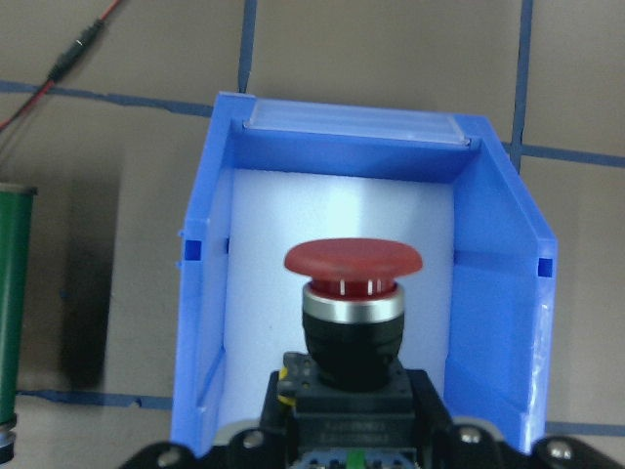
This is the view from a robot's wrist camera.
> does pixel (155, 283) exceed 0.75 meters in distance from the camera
No
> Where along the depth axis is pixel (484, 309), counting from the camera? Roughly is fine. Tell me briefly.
Maybe 0.30 meters.
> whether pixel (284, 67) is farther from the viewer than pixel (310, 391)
Yes
